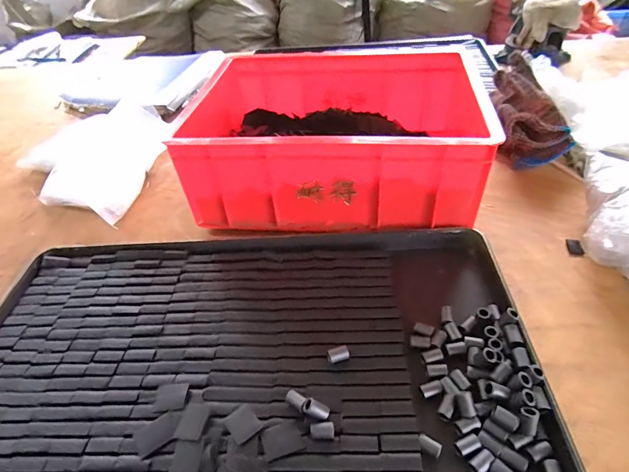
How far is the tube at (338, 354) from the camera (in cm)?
40.7
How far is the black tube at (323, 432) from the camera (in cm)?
35.4
